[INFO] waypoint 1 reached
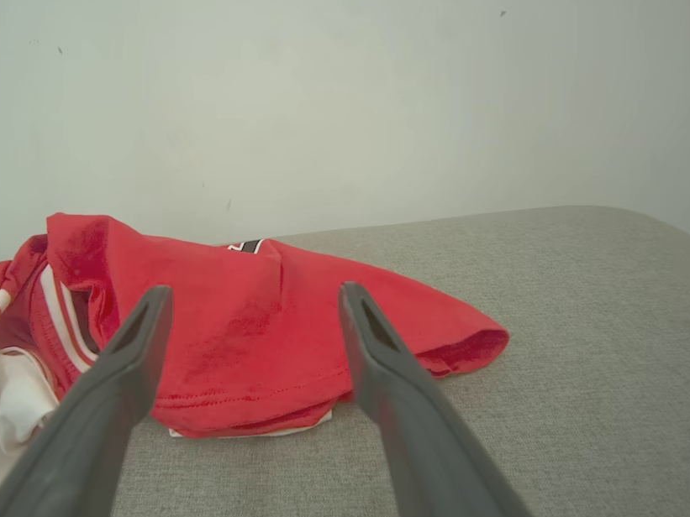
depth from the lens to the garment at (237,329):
23.1 centimeters
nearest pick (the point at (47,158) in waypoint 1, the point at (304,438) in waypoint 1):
the point at (304,438) in waypoint 1
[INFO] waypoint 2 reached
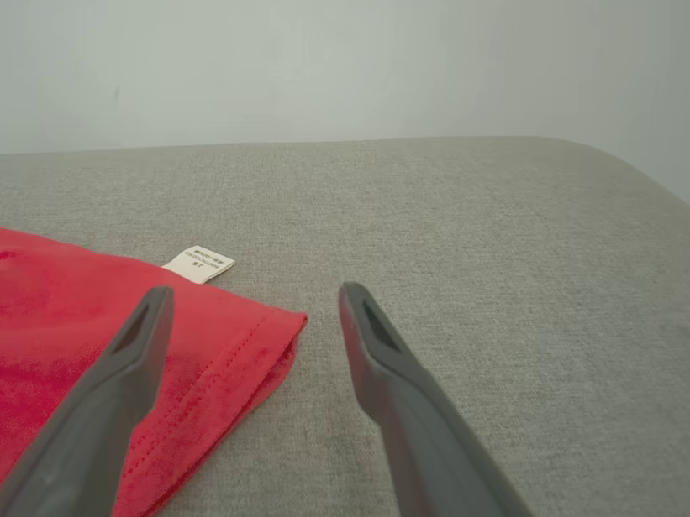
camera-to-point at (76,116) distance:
45.1 centimeters
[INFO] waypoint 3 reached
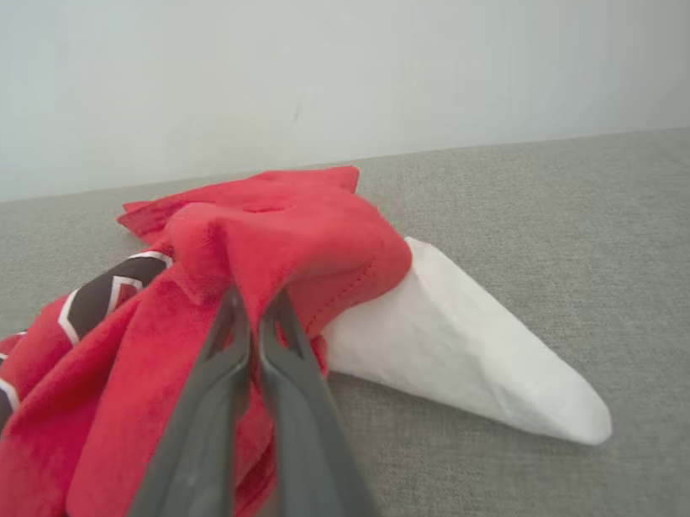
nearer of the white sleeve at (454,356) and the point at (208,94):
the white sleeve at (454,356)
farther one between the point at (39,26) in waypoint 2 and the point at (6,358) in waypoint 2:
the point at (39,26) in waypoint 2
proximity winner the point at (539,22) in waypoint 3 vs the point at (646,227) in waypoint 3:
the point at (646,227) in waypoint 3
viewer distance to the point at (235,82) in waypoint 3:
47.9 centimeters
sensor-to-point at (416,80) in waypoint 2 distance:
50.5 centimeters
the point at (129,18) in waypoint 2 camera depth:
41.1 centimeters
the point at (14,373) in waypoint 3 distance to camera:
11.5 centimeters
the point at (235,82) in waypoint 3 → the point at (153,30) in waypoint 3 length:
10.7 centimeters
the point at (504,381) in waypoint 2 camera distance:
17.1 centimeters
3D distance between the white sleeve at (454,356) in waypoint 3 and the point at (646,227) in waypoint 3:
15.8 centimeters
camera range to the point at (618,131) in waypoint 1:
64.0 centimeters
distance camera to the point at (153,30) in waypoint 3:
44.9 centimeters
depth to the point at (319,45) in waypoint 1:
55.7 centimeters
